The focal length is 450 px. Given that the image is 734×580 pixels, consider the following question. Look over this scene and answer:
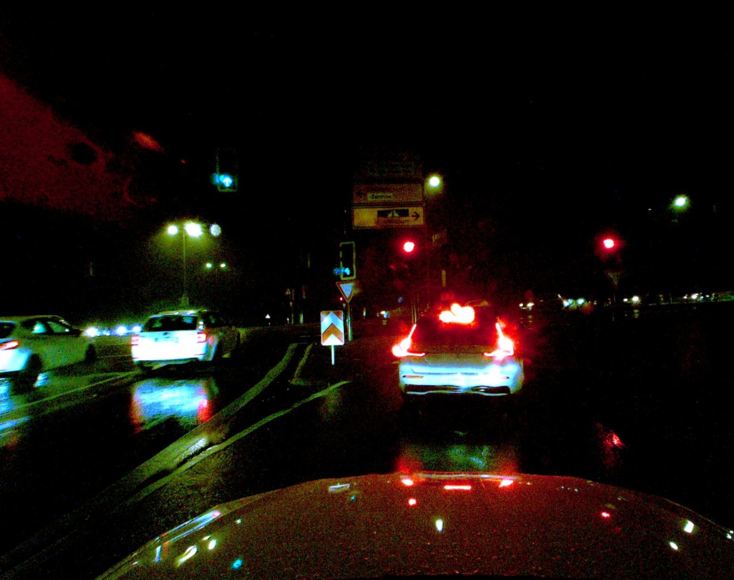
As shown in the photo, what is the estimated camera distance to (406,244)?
3791 cm

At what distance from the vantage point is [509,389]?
216 inches

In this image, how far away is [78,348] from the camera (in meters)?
12.3

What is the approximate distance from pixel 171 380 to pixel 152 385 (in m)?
0.55

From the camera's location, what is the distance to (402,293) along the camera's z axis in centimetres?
5156

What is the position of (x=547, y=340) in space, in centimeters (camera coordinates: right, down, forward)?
(607, 166, 1449)

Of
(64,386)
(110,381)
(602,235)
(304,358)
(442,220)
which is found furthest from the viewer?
(602,235)

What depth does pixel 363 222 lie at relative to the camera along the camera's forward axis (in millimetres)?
15682

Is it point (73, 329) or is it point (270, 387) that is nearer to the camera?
point (270, 387)

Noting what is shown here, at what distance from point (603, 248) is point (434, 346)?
521 inches

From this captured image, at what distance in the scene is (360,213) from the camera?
1570cm

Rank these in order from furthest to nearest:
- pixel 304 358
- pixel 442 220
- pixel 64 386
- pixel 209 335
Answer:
pixel 442 220 → pixel 304 358 → pixel 209 335 → pixel 64 386

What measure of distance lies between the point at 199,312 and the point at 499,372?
8347 millimetres

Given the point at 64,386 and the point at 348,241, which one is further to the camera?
the point at 348,241

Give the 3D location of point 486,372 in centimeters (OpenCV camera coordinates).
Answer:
(158, 107, 579)

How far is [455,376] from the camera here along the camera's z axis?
232 inches

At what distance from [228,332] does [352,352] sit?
3.51 m

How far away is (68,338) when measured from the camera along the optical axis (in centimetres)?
1191

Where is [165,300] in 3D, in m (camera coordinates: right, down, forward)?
(-4.38, 0.23, 10.91)

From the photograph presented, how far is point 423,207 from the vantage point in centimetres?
1563

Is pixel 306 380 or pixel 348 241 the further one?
pixel 348 241

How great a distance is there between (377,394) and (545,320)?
19628mm

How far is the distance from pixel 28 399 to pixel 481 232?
47.8 metres
